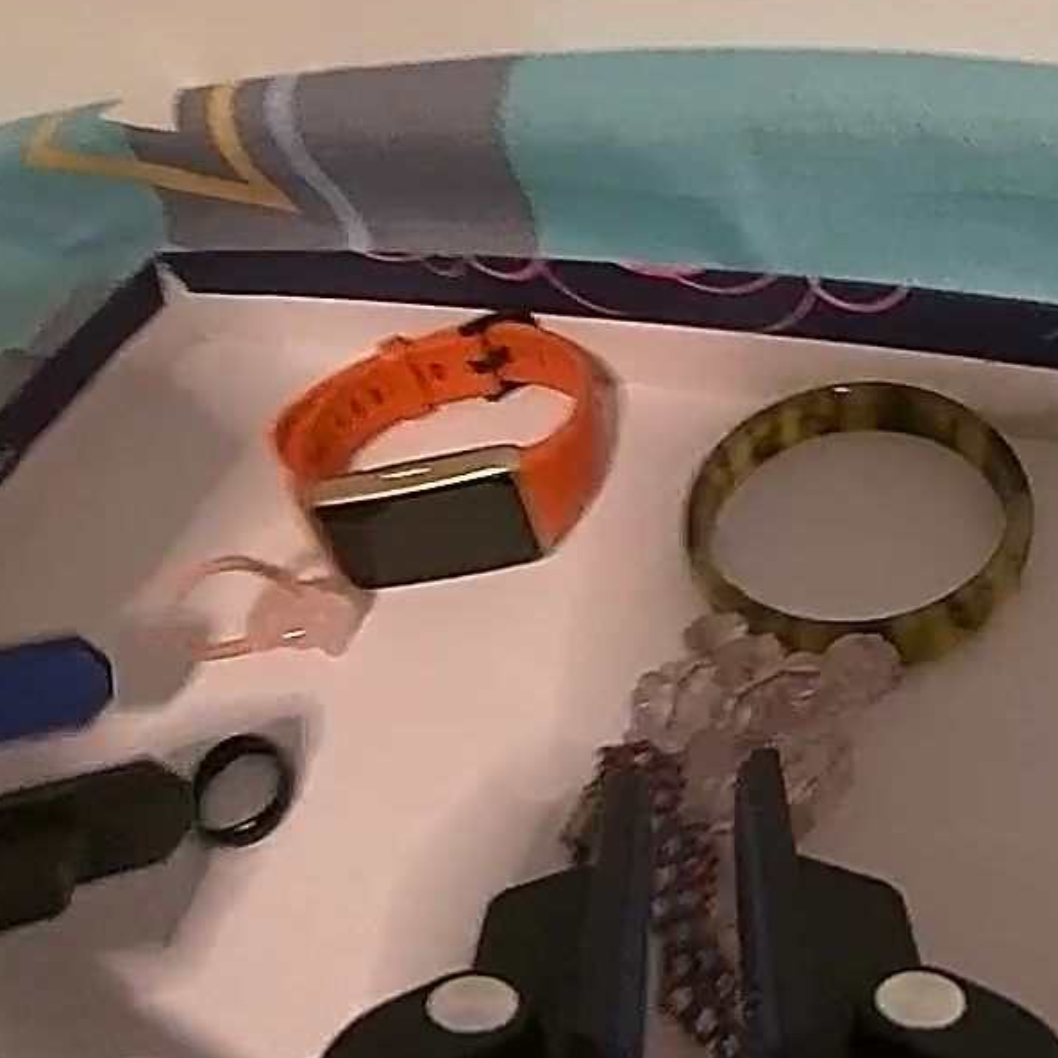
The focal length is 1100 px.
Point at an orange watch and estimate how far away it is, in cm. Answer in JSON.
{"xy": [463, 510], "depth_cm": 19.5}
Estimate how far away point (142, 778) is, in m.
0.144
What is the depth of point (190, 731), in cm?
19.4
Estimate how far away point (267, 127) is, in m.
0.314
